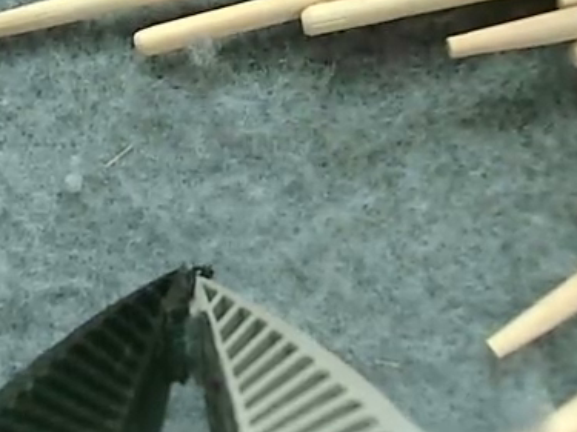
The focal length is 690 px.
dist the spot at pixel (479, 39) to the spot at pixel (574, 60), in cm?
1.8
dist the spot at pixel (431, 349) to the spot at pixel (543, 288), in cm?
2.3
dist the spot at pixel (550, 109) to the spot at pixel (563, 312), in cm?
3.7
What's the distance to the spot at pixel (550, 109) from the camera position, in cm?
13.5
